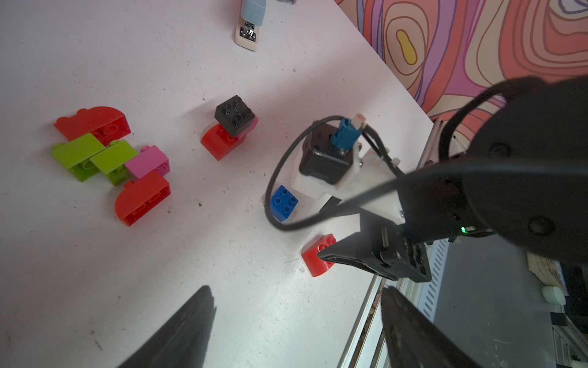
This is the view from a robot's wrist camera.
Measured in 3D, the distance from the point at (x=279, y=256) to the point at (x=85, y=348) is 18.1 cm.
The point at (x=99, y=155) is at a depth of 18.4 cm.
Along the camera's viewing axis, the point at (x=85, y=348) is 16.4 cm out.
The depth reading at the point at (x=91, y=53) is 23.9 cm.
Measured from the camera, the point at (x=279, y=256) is 26.1 cm away.
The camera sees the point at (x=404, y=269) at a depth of 17.1 cm.
